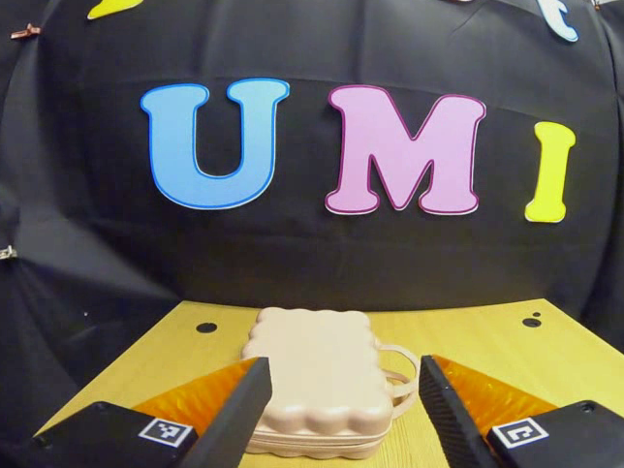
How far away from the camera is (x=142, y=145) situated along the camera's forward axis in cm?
61.4

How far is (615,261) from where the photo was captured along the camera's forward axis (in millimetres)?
653

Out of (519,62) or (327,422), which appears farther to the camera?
(519,62)

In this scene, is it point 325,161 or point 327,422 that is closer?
point 327,422

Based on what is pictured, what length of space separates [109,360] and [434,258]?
0.968 m

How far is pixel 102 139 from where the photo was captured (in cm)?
60.1

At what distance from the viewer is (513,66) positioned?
0.552 m

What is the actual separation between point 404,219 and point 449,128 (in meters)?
0.256

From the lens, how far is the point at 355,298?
78.1 centimetres

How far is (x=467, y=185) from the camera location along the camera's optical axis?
2.113 ft

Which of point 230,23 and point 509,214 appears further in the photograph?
point 509,214

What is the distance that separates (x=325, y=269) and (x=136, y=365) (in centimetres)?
54.3

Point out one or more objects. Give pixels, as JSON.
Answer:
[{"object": "small pale pink suitcase", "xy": [324, 378]}, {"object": "loop handle", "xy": [407, 383]}]

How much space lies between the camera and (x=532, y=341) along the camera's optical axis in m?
0.627

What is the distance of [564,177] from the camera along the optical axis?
0.634 meters

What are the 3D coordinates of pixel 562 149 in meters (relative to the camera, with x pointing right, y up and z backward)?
(0.662, 0.253, -0.611)

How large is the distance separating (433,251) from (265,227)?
402 mm

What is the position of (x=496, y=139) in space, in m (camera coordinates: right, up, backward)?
(0.426, 0.252, -0.610)
